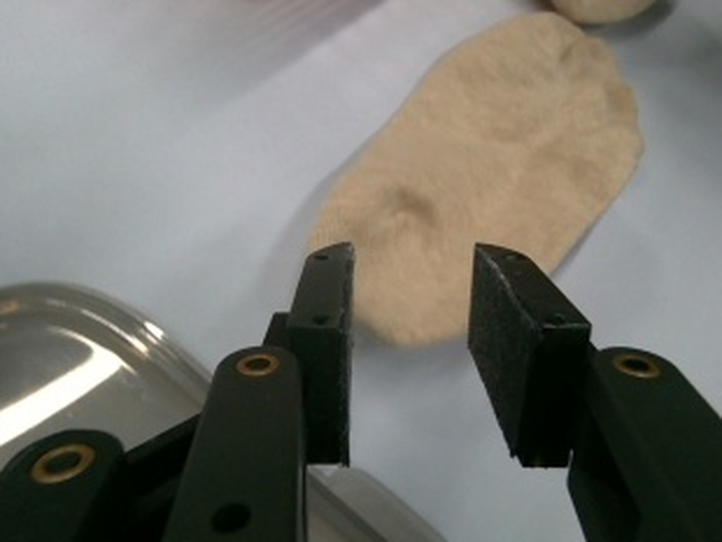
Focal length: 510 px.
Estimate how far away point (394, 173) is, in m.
0.164
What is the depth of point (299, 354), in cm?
7.6
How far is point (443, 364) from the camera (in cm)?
15.4
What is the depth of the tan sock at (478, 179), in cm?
18.2
